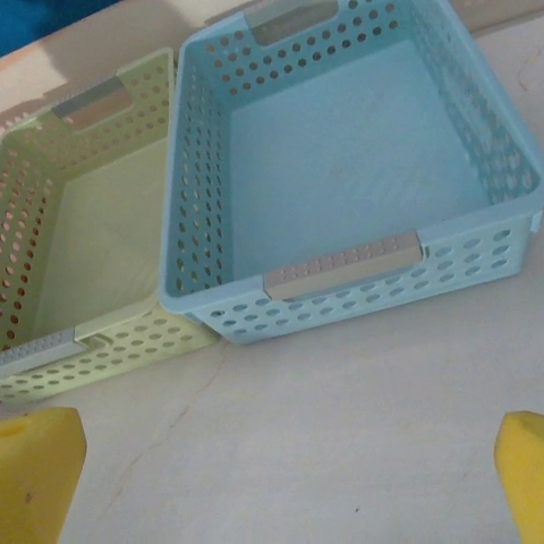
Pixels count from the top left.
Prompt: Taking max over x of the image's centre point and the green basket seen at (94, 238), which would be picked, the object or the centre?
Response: the centre

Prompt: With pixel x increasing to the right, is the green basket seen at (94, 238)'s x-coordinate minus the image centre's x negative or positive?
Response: negative

